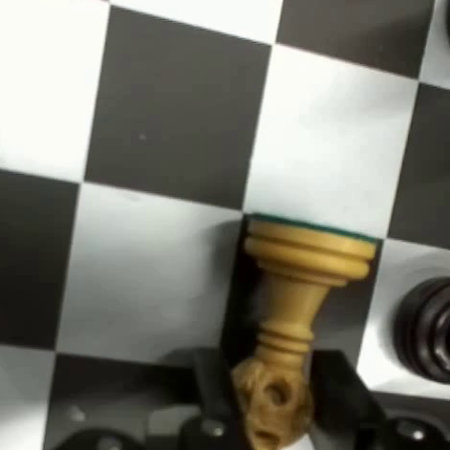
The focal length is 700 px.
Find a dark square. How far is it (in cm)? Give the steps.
Location: (182, 78)
Endpoints: (160, 193), (191, 27)
Size in pixels = sqrt((191 - 160)**2 + (193 - 27)**2) = 169 px
True size ~ 3.8 cm
Distance = focal length * true size / size in pixels = 700 * 3.8 / 169 = 15.7 cm
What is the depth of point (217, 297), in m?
0.17
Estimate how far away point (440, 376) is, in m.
0.18
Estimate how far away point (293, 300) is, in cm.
15.6
